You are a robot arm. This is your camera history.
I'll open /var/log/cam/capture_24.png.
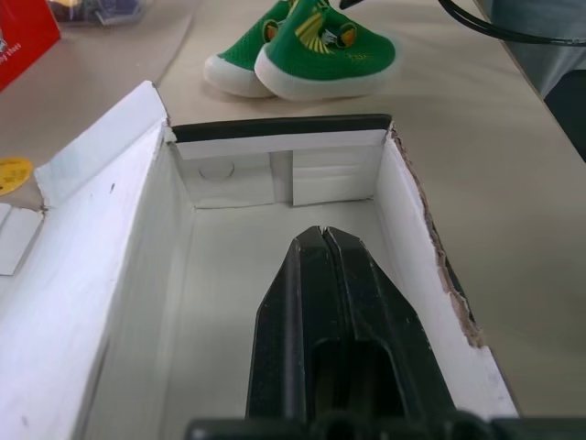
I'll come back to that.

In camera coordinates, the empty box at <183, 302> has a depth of 0.16 meters.
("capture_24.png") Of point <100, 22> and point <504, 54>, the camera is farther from point <100, 22>.
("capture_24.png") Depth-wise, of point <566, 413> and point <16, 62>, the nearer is point <566, 413>.
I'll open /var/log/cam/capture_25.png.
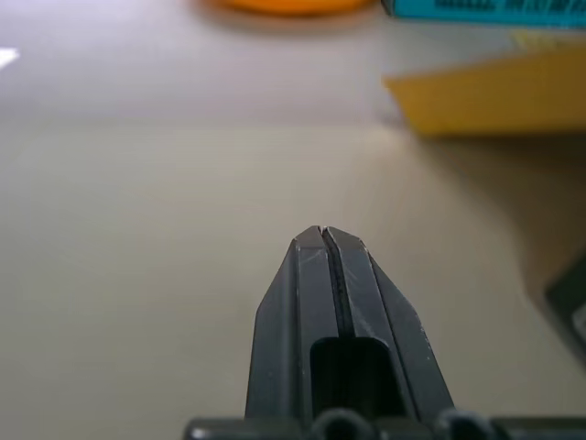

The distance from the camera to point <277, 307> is 0.07 meters.
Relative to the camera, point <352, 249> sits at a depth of 0.08 meters.
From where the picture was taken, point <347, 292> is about 0.07 meters away.
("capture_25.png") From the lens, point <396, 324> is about 0.06 meters away.
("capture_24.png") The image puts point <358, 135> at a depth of 0.17 meters.
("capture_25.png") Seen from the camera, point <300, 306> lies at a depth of 0.06 meters.
